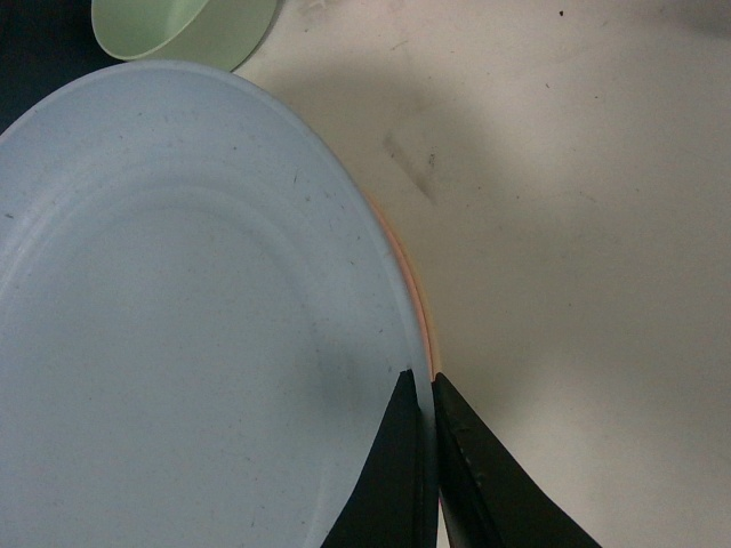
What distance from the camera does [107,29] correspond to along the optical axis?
0.885ft

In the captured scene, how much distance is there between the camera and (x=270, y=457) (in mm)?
130

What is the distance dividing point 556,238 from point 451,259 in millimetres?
41

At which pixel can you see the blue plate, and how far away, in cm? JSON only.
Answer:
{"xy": [193, 343], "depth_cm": 14.4}

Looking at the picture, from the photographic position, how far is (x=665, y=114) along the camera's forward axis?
0.518 ft

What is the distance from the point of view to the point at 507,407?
16.7 cm

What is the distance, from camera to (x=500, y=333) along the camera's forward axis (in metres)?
0.173

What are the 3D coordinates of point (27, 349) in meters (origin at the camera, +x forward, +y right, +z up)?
(0.176, -0.132, -0.027)

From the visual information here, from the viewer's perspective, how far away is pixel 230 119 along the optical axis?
0.137m

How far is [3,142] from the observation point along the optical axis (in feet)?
0.544

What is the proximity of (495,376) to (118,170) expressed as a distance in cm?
15.9

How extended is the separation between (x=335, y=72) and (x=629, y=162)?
0.479 feet

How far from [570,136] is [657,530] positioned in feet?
0.450

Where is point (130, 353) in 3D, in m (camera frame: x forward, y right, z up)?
(0.155, -0.080, -0.025)

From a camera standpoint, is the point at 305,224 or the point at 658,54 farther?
the point at 658,54

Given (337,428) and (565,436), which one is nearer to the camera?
(337,428)

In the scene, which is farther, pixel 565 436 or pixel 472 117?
pixel 472 117

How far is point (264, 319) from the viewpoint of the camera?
0.136 m
